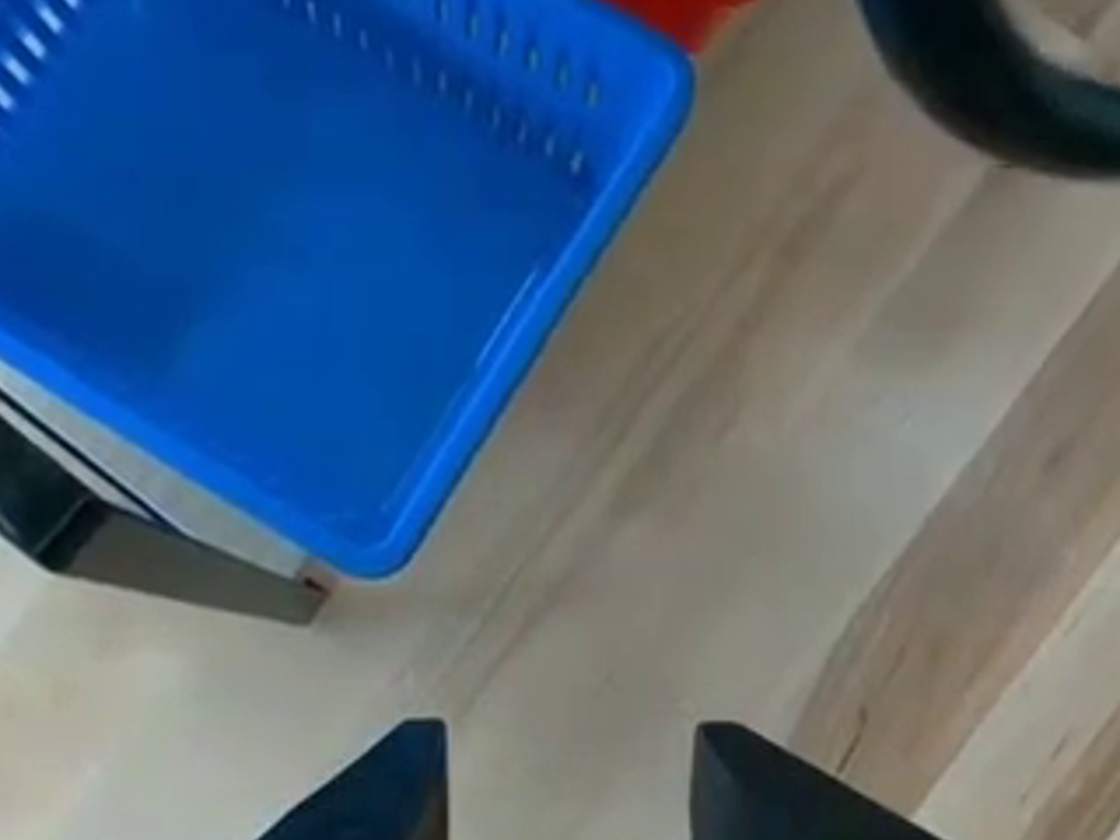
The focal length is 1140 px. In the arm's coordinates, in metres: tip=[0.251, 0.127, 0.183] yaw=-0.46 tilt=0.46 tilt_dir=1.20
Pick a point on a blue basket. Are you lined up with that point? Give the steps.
Blue basket: pixel (218, 236)
Going straight down, the gripper lands at: (564, 731)
Error right in the image ≈ -0.081 m
Error up in the image ≈ 0.118 m
Image right, in the arm's axes = (cos(yaw), sin(yaw)) = (cos(-0.46), sin(-0.46)) = (0.896, -0.444)
Image up, in the arm's axes = (-sin(yaw), cos(yaw)) = (0.444, 0.896)
Move = error right × image right + error up × image up = -0.081 × (0.896, -0.444) + 0.118 × (0.444, 0.896) = (-0.020, 0.142) m
New position = tip + move = (0.251, 0.127) + (-0.020, 0.142) = (0.231, 0.269) m
Distance to move = √((-0.020)² + 0.142²) = 0.143 m
Lined up (within 0.02 m)? 0.143 ≥ 0.02, so no
